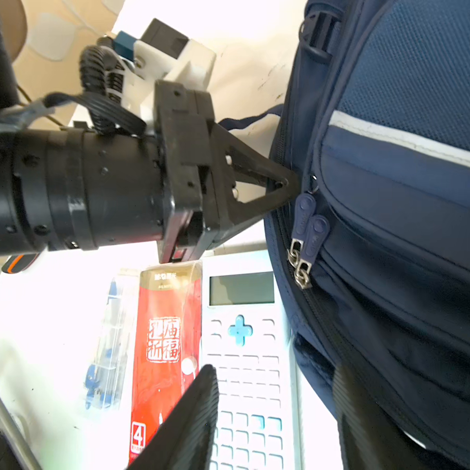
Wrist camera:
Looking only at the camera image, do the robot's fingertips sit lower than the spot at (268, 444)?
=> No.
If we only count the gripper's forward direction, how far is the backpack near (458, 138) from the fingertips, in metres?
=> Approximately 0.075 metres.
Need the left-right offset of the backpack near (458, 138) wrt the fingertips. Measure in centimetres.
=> Best guess: 9.2 centimetres right.
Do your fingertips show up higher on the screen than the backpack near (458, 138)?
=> No.
